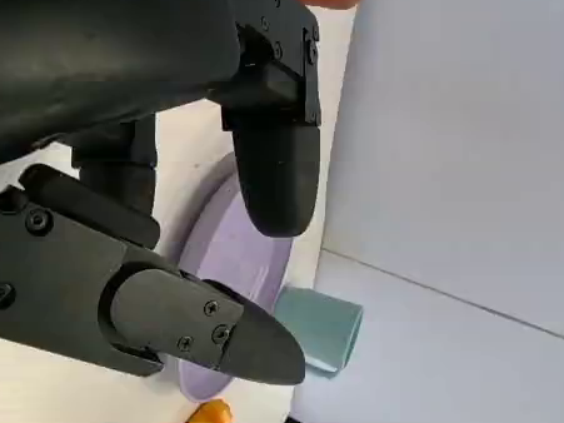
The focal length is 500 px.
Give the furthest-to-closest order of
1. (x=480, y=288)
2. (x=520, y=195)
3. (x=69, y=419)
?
(x=480, y=288) → (x=520, y=195) → (x=69, y=419)

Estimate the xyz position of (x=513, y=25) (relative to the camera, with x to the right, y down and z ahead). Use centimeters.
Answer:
(23.2, -18.8, 50.7)

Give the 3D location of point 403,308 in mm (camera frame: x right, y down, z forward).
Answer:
(168, 136, 704)

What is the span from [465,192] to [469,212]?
2.5 centimetres

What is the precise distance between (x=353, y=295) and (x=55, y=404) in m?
0.54

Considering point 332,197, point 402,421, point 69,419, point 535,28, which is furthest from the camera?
point 402,421

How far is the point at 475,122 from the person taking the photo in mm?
559

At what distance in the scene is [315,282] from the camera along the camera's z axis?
0.77m

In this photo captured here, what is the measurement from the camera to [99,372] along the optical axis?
11.05 inches

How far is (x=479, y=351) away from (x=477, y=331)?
31mm

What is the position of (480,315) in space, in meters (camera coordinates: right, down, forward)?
(0.252, 0.133, 0.645)

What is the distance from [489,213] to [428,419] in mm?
356

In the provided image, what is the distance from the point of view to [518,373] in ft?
2.13

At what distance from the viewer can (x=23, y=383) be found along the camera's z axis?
0.22m

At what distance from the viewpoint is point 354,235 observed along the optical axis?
2.294 ft

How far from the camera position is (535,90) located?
20.41 inches

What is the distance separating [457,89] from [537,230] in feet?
0.60

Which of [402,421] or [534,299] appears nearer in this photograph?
[534,299]

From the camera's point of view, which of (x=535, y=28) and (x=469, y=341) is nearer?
(x=535, y=28)

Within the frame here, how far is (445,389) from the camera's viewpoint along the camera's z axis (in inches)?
28.36

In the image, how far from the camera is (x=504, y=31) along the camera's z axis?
1.684 ft
